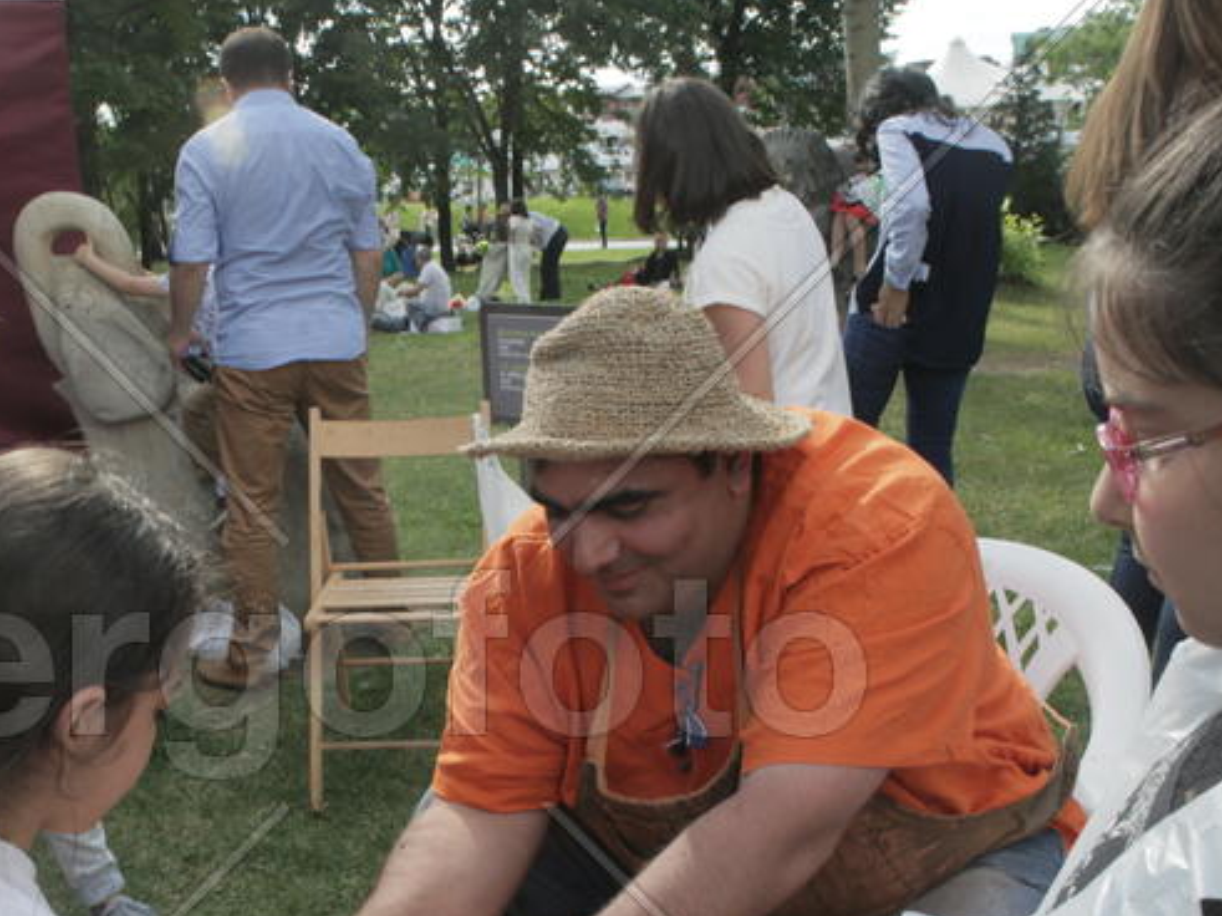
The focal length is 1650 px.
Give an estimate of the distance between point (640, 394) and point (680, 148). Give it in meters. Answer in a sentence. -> The vector from point (640, 394) to point (680, 148) has a length of 1.32 m.
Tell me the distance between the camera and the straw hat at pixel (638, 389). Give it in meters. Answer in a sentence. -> From where the picture was taken, the straw hat at pixel (638, 389) is about 1.52 m away.
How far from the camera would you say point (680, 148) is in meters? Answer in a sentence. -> In camera coordinates, point (680, 148) has a depth of 2.68 m.
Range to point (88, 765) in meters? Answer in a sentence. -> The estimated depth of point (88, 765) from the camera is 1.23 m.
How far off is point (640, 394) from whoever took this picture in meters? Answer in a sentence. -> Seen from the camera, point (640, 394) lies at a depth of 1.52 m.
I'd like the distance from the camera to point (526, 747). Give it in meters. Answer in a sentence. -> Measured from the camera, point (526, 747) is 1.69 m away.
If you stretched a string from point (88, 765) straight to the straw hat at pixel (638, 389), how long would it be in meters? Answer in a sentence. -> The distance separating point (88, 765) and the straw hat at pixel (638, 389) is roughly 0.63 m.
